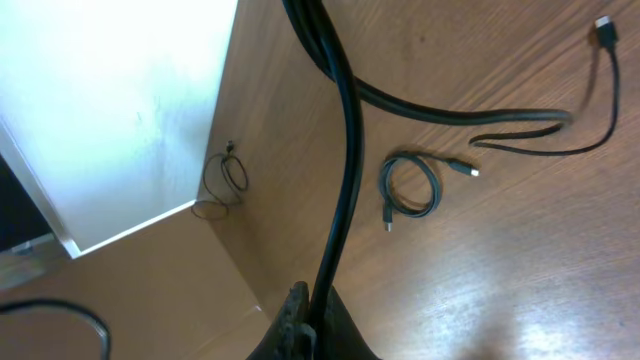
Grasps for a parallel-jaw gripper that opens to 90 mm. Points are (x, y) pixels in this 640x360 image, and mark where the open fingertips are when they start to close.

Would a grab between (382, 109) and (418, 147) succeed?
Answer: No

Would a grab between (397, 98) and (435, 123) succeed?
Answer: Yes

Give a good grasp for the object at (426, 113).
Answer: [[396, 92], [435, 130]]

